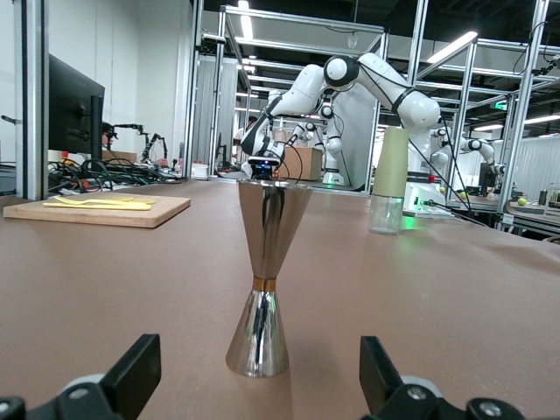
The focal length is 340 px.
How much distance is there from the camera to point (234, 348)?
0.216 meters

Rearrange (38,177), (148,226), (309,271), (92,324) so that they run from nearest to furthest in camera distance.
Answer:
1. (92,324)
2. (309,271)
3. (148,226)
4. (38,177)

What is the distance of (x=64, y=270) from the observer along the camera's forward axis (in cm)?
34.4

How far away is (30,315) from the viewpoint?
0.249 metres

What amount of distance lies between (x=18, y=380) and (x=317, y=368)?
0.550 ft

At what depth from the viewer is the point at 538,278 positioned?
1.616 ft

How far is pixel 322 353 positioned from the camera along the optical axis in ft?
0.779

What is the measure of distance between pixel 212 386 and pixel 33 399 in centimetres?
8.7

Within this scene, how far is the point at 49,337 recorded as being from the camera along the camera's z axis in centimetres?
22.3

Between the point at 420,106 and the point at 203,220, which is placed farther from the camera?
the point at 420,106

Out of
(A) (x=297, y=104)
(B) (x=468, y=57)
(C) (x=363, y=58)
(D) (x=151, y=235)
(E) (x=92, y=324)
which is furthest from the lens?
(B) (x=468, y=57)

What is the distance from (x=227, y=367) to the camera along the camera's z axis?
210mm

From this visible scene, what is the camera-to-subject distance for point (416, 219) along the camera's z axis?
1081 mm

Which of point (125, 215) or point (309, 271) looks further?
point (125, 215)

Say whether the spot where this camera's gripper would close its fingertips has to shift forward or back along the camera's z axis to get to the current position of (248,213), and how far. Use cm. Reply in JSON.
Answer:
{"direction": "forward", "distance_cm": 2.9}

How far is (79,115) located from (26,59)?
30.48 inches

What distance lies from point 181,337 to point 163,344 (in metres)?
0.014

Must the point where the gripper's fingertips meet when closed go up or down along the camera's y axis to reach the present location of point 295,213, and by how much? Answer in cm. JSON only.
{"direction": "up", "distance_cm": 6.3}

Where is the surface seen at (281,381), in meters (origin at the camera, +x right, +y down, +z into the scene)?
(-0.001, 0.100, 0.202)

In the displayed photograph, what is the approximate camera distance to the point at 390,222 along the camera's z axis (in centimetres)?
74.7

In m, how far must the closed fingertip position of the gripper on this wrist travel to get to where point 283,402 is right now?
0.045

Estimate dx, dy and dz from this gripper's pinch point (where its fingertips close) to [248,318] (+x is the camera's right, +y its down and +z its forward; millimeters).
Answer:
(-11, 4, 50)

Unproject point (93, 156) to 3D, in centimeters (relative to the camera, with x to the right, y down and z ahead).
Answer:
(-77.2, -23.4, 137.0)

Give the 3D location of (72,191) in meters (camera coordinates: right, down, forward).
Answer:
(-0.576, -0.062, 0.919)

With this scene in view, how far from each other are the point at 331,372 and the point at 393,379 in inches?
4.39

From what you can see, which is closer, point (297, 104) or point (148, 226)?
point (148, 226)

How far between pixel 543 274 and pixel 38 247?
28.09 inches
